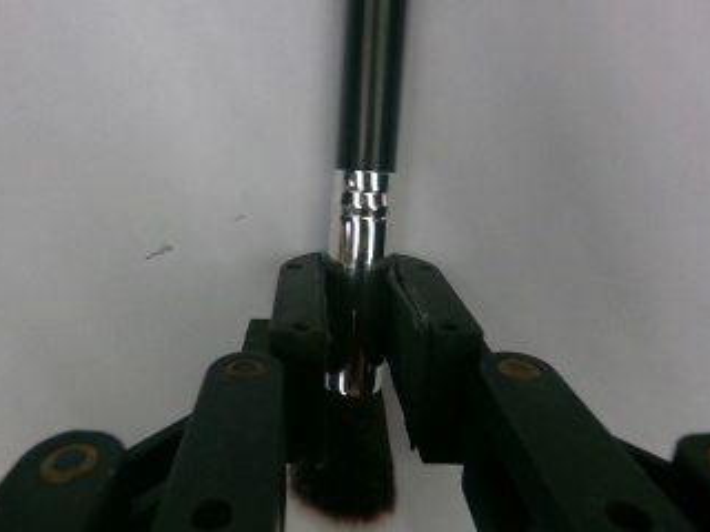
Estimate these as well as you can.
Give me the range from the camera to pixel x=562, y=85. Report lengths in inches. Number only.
4.1
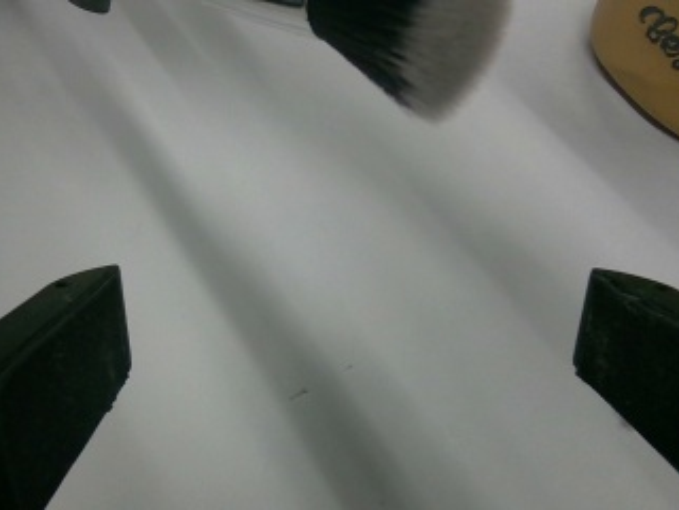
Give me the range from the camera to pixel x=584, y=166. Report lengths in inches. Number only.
7.2
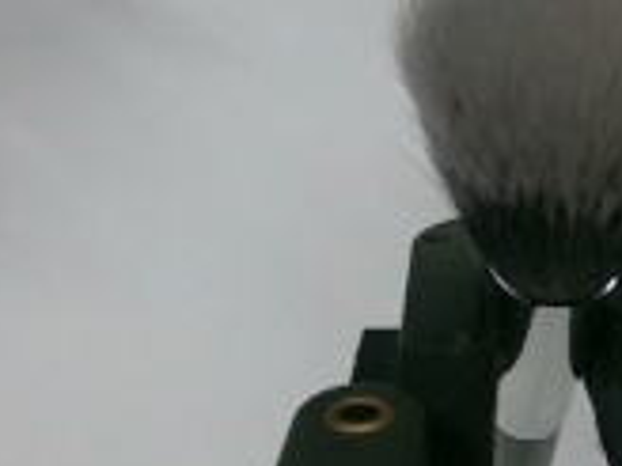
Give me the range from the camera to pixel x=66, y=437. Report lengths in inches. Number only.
9.5
